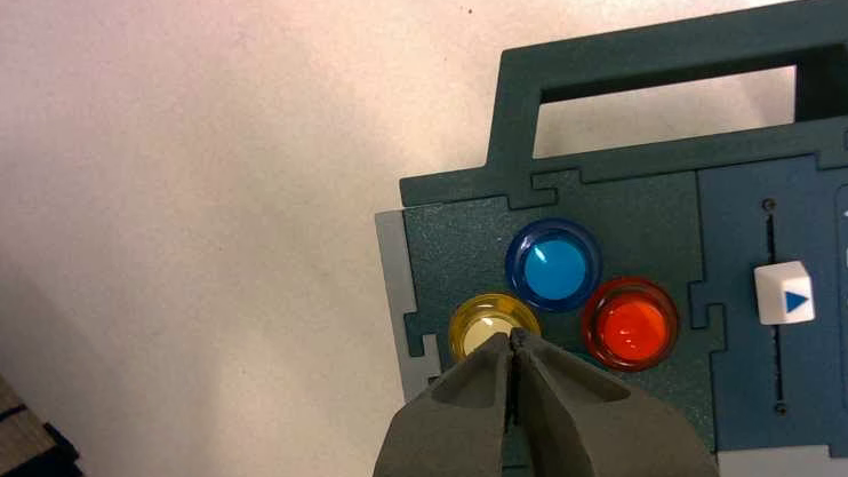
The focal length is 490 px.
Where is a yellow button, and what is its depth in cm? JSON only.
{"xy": [485, 319], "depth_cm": 16.6}
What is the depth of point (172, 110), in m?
0.26
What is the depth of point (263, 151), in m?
0.26
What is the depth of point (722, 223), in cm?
15.9
